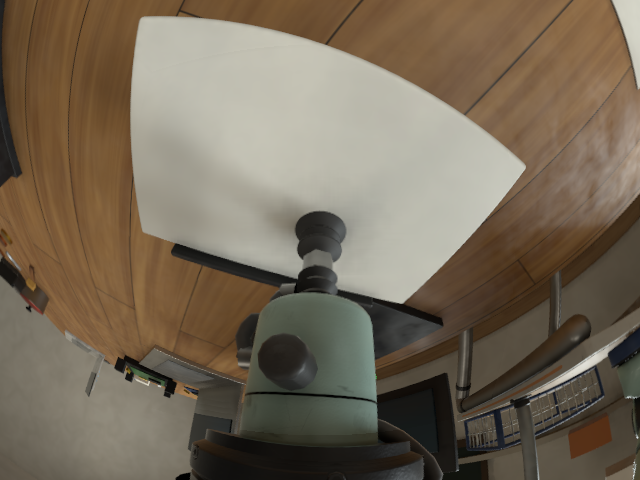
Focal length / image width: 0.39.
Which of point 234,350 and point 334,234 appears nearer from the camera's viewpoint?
point 334,234

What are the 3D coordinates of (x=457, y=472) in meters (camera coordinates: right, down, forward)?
(1.509, 2.552, 1.564)

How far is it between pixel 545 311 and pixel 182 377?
10.466 ft

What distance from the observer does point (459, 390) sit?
65.1 centimetres

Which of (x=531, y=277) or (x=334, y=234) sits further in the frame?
(x=531, y=277)

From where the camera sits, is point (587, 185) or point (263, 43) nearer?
point (263, 43)

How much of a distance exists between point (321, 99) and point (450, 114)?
0.160 feet

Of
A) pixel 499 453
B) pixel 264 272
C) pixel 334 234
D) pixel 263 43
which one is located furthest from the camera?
pixel 499 453

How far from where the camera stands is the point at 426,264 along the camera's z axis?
13.4 centimetres

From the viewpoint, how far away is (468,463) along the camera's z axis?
1.546 metres

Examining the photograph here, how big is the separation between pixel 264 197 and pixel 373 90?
0.210 feet

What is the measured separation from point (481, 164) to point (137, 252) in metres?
0.447

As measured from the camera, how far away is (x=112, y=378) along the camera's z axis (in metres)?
2.892

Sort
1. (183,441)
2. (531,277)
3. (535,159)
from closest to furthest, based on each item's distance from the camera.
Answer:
(535,159), (531,277), (183,441)

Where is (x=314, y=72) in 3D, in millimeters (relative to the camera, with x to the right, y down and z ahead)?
(-2, -57, 71)

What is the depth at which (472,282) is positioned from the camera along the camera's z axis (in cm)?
34.7

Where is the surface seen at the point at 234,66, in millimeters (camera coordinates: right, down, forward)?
(-30, -61, 69)

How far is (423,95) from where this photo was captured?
7.3 centimetres

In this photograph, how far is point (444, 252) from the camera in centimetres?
12.7

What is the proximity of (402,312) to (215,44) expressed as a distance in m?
0.398

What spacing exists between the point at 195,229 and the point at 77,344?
228.5 cm

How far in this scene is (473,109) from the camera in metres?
0.174

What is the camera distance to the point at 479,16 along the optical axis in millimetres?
113
